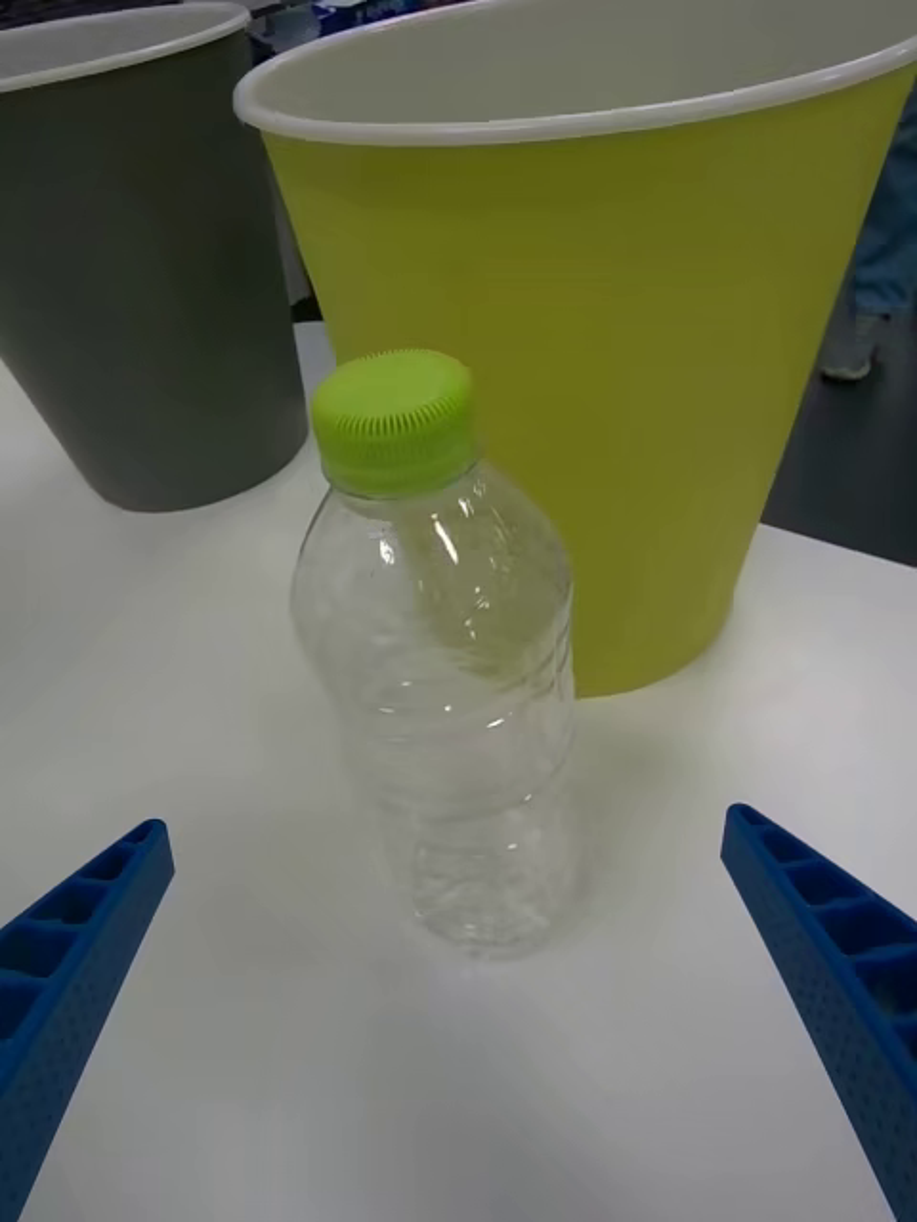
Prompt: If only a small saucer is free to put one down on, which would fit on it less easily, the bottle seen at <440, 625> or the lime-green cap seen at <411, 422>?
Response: the bottle

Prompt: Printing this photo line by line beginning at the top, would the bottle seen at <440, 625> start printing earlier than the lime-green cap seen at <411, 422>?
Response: no

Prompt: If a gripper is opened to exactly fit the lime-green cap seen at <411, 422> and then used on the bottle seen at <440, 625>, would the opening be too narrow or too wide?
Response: too narrow

